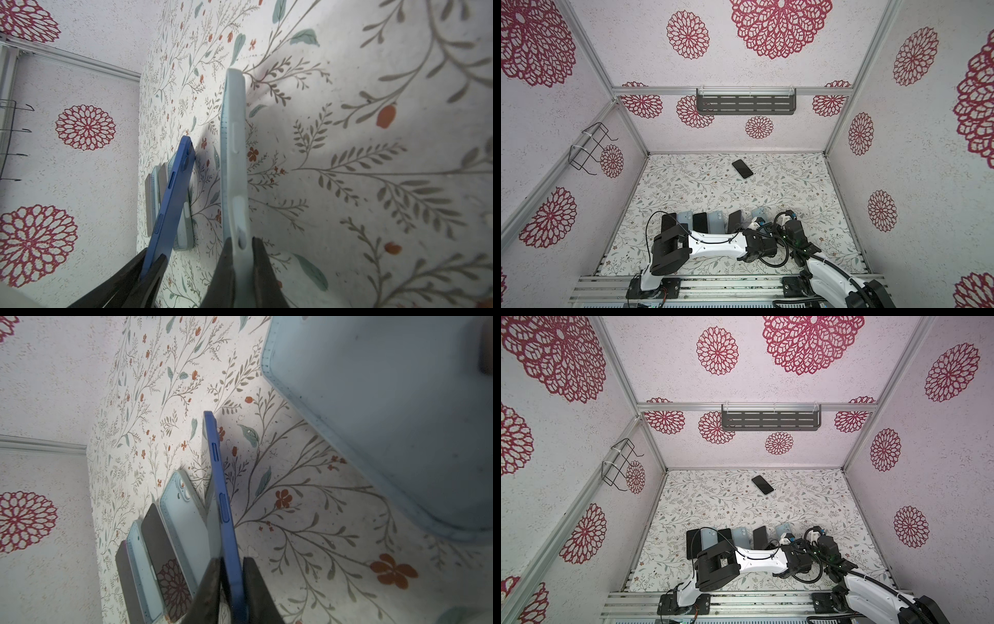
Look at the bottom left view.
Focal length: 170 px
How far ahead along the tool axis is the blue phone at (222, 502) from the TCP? About 0.7 inches
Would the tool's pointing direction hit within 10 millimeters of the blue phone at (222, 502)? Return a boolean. False
